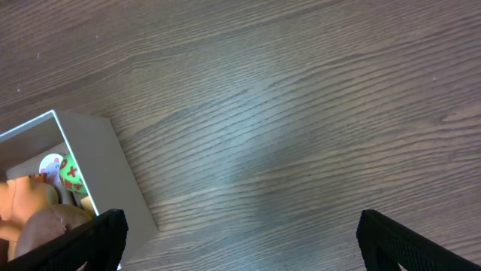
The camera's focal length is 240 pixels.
Would moving the gripper 0.13 m in its pointing direction leave it still before the green ball? (yes/no) -> Yes.
Side offset from my fingertips to the green ball? Roughly is fine. -> The lateral move that lines the hand up with the green ball is 0.21 m left.
The brown toy @ (27, 195): left or right of the hand? -> Relative to the end effector, the brown toy @ (27, 195) falls on the left.
Give the along-axis distance from the fingertip plane to the brown toy @ (27, 195). Roughly is fine. -> The fingertips would draw even with the brown toy @ (27, 195) after a forward move of 0.17 m.
